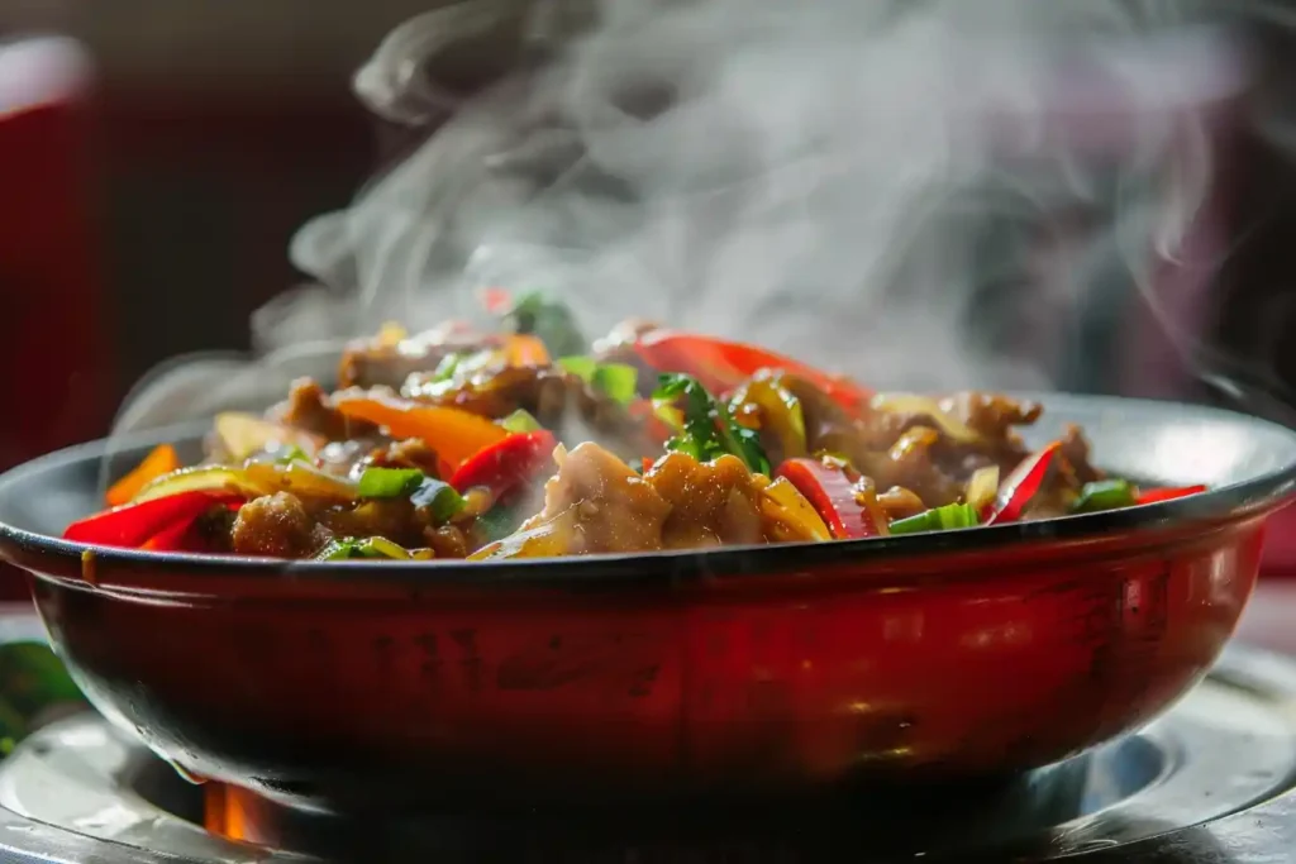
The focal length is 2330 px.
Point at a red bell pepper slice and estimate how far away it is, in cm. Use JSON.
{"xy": [738, 364], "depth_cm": 45.4}
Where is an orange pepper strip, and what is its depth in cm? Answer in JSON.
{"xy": [424, 424], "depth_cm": 42.3}
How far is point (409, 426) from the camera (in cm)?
42.6
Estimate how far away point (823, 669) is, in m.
0.34
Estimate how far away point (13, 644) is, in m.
0.47
